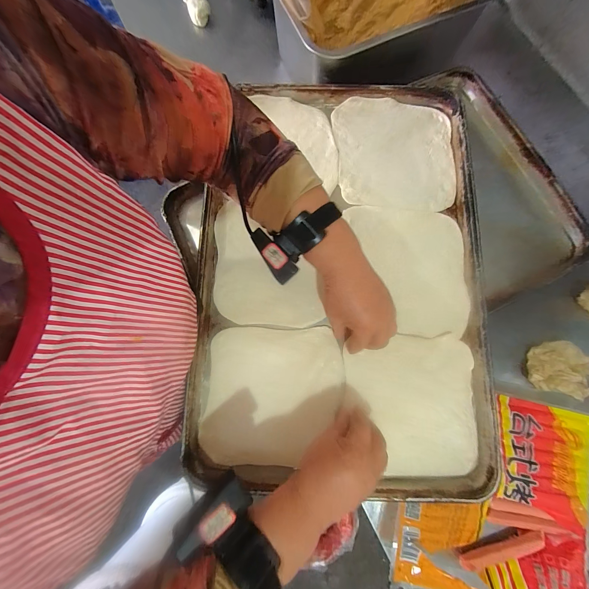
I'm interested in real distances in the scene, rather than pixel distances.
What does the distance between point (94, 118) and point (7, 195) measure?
0.243 ft

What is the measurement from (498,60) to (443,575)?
1016 mm

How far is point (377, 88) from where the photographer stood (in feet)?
1.417

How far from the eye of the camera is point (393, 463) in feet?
1.127

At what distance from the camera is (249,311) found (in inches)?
15.17

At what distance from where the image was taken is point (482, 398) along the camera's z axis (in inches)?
13.69

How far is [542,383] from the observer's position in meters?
0.430

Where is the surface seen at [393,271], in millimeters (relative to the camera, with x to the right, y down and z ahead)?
(154, -36, 404)

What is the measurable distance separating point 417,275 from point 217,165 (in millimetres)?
316

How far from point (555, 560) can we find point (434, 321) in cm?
37.7

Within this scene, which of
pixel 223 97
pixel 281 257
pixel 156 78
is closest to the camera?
pixel 156 78

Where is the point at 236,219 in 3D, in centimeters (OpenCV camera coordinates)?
(-9.1, -11.8, 40.8)

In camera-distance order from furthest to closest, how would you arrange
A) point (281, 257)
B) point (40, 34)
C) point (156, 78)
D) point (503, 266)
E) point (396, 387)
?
point (503, 266), point (396, 387), point (281, 257), point (156, 78), point (40, 34)

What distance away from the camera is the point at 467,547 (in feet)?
1.301

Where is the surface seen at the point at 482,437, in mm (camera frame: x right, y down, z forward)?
(247, 188, 343)

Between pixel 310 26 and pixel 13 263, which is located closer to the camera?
pixel 13 263

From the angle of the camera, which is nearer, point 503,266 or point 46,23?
point 46,23

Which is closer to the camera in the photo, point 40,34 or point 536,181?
point 40,34

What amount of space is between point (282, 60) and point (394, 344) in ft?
2.130

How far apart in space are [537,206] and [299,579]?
150.7 cm

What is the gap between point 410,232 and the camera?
406 mm

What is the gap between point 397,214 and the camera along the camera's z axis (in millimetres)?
410

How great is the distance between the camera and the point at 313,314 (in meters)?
0.381
